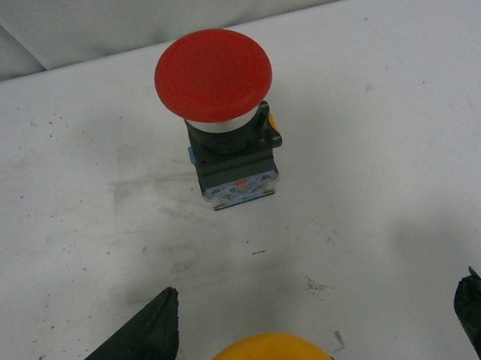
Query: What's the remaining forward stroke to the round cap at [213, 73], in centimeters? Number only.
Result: 4.2
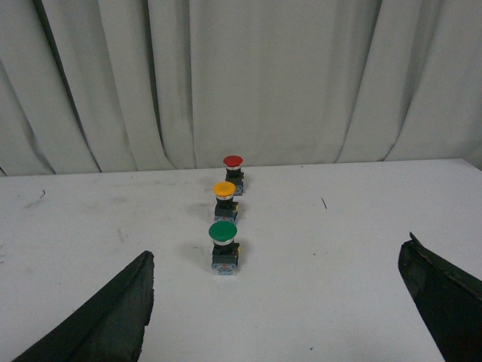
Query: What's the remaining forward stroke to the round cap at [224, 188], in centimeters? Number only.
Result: 35.2
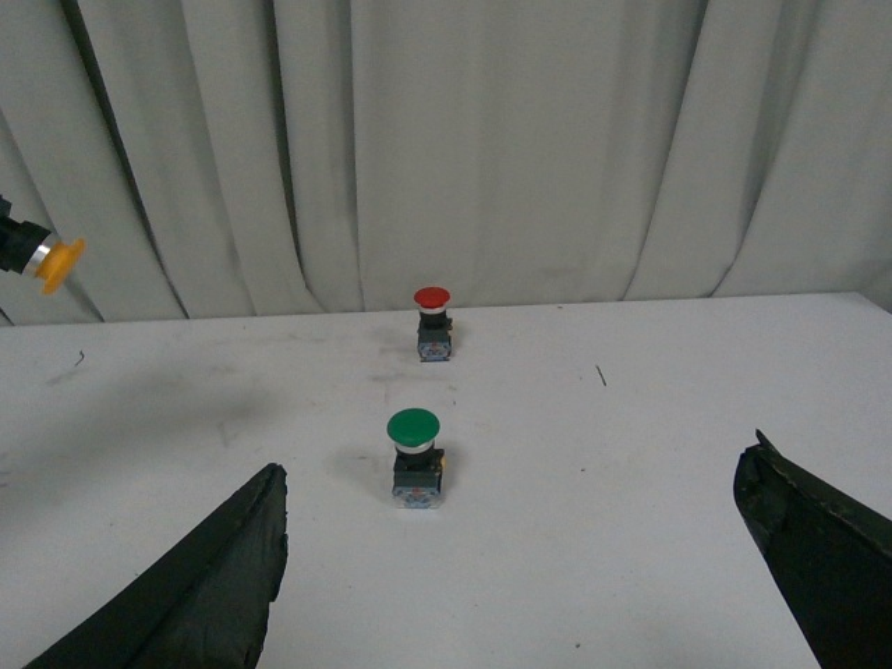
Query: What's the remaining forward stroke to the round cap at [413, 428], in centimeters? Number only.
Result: 24.0
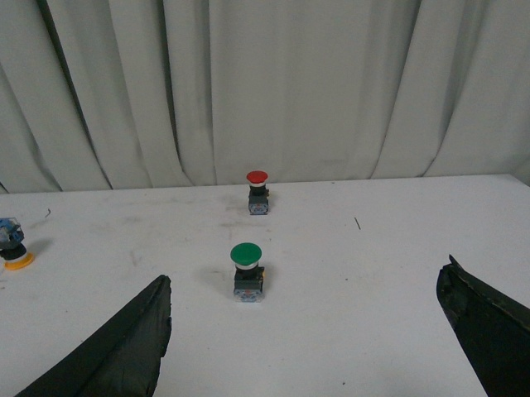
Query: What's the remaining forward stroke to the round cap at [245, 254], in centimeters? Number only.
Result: 24.0
